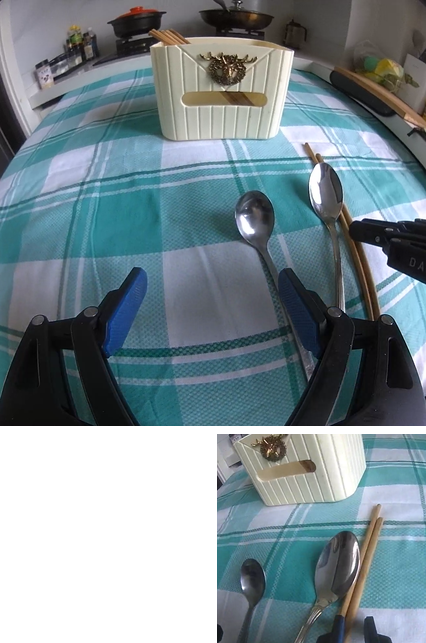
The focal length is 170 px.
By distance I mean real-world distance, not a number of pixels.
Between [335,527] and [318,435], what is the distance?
0.353ft

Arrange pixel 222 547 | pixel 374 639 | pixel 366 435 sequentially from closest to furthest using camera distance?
pixel 374 639 < pixel 222 547 < pixel 366 435

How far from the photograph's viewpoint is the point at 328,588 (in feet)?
0.44

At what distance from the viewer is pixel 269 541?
218 millimetres

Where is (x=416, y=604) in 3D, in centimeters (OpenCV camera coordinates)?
(7.3, 4.9, 11.2)

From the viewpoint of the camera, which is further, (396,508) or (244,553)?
(244,553)

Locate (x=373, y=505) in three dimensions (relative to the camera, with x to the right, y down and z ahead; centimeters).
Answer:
(6.2, -4.2, 20.5)

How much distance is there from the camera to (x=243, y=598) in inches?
6.72

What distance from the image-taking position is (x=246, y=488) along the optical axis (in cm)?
39.5

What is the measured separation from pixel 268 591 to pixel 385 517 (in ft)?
0.49

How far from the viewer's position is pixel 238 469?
62.4 centimetres

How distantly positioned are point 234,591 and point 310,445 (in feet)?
0.60

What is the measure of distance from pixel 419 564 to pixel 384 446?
1.067ft

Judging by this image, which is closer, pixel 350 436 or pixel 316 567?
pixel 316 567

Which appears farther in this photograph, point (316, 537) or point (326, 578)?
point (316, 537)

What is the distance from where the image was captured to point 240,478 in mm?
491

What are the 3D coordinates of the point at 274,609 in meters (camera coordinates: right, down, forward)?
(-0.046, 0.064, 0.150)

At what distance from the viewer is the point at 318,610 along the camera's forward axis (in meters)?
0.13

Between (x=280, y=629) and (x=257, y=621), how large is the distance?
2.9 cm

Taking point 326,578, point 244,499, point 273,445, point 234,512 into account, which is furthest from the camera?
point 244,499

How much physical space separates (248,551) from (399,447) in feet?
1.20

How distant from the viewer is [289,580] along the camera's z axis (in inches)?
6.58

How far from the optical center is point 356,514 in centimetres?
20.2
